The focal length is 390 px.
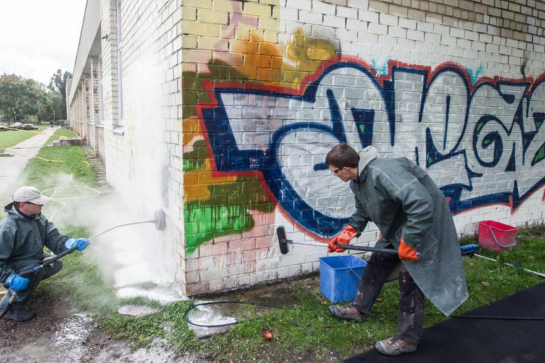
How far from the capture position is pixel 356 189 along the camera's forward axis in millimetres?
3191

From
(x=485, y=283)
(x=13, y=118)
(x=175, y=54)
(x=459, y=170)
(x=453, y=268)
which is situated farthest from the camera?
(x=13, y=118)

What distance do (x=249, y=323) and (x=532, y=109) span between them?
5.44 m

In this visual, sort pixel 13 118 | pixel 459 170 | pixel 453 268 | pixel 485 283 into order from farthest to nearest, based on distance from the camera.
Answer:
pixel 13 118
pixel 459 170
pixel 485 283
pixel 453 268

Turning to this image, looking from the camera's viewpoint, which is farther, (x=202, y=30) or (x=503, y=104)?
(x=503, y=104)

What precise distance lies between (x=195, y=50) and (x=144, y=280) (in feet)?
7.74

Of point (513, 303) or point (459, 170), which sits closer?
point (513, 303)

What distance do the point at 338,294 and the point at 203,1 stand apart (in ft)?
9.55

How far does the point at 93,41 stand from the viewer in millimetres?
11393

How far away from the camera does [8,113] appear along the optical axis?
62.5 m

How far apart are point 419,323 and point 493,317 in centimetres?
109

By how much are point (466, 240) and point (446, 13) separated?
305 centimetres

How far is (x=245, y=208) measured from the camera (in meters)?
3.84

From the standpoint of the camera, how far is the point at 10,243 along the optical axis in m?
3.28

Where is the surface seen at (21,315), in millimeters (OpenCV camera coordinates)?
(-2163, 1156, 3368)

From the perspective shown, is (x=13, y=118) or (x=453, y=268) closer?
(x=453, y=268)

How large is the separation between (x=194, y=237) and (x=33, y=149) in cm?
1944

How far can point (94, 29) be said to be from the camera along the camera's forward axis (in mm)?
10957

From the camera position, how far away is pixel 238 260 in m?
3.87

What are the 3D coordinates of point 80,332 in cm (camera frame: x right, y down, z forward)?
(-157, 124, 320)

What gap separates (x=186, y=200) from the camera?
354 centimetres

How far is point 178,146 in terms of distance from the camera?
3588mm

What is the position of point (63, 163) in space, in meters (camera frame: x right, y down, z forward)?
(-7.14, -0.62, 13.41)
